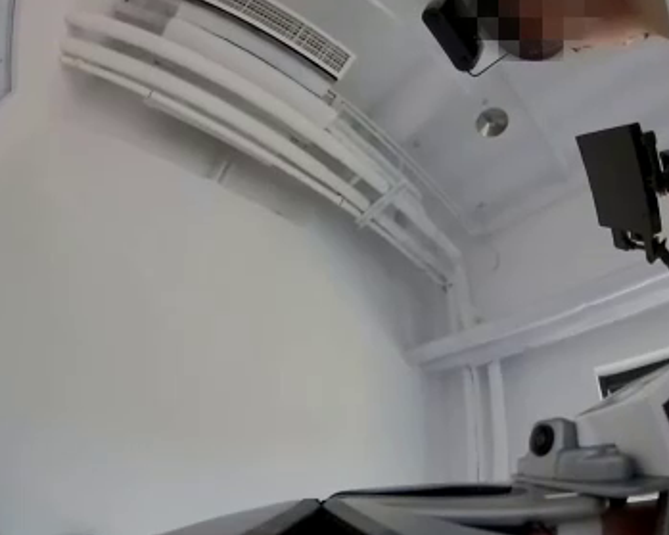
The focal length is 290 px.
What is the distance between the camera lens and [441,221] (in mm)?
2320

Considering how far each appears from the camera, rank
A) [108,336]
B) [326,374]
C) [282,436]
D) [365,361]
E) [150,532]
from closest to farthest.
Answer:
[150,532] → [108,336] → [282,436] → [326,374] → [365,361]

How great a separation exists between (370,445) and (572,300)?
1387 mm

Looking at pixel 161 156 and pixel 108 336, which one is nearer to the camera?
pixel 108 336

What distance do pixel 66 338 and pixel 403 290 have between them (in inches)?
84.87

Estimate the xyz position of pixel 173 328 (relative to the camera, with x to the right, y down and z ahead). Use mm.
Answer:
(-675, 232, 1086)

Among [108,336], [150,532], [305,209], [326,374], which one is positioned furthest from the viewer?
[305,209]

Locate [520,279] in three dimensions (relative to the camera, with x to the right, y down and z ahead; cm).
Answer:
(130.9, 2.5, 190.7)

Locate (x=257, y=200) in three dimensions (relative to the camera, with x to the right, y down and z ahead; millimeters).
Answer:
(-457, -420, 1765)

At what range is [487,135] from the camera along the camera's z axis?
1602 mm

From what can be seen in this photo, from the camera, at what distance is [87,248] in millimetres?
1013

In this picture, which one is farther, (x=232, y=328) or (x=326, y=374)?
(x=326, y=374)

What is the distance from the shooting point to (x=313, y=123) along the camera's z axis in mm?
1521

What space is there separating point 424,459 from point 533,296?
1.33 metres

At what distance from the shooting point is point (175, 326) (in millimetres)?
1095

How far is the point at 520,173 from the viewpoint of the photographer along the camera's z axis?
207.4cm

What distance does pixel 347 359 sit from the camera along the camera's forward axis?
63.07 inches

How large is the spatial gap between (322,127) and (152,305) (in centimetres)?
122.4

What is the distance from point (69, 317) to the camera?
0.85 m

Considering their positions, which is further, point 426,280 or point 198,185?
point 426,280

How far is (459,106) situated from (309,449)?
2.26m

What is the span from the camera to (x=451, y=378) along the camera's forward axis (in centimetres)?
197.0

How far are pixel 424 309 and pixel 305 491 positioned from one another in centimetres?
168.5
